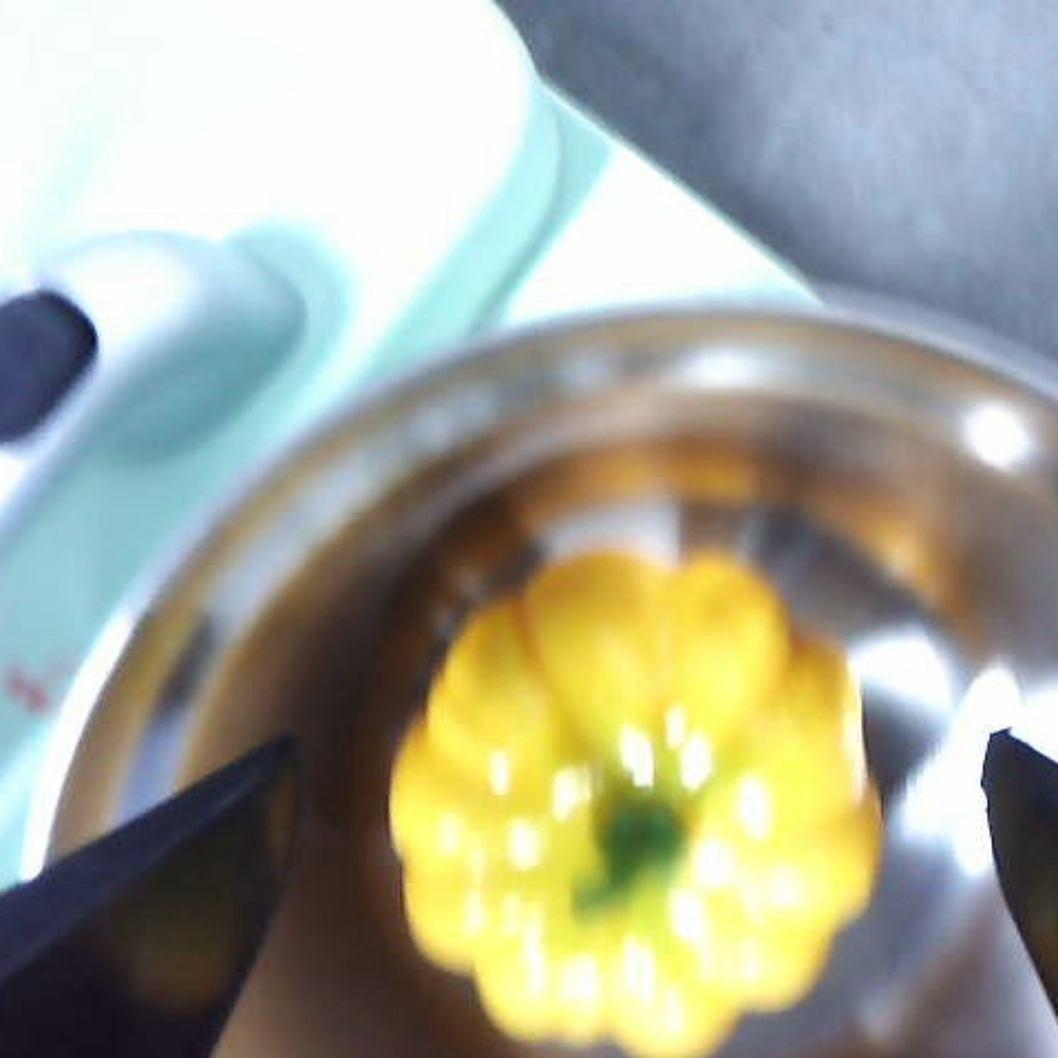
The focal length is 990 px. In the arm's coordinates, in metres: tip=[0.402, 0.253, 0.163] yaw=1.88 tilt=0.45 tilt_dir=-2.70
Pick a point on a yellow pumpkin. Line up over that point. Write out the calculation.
Yellow pumpkin: at (637, 796)
Going straight down, the gripper lands at: (655, 743)
Gap right in the picture ~ -0.002 m
Gap up in the picture ~ -0.008 m
Picture right, in the arm's axes = (cos(yaw), sin(yaw)) = (cos(1.88), sin(1.88)) = (-0.304, 0.953)
Picture up, in the arm's axes = (-sin(yaw), cos(yaw)) = (-0.953, -0.304)
Move = gap right * picture right + gap up * picture up = -0.002 * (-0.304, 0.953) + (-0.008) * (-0.953, -0.304) = (0.008, 0.001) m
New position = tip + move = (0.402, 0.253) + (0.008, 0.001) = (0.410, 0.254) m
Distance to move = sqrt(0.008**2 + 0.001**2) = 0.008 m
Lined up before moving (within 0.02 m)? 0.008 < 0.02, so yes
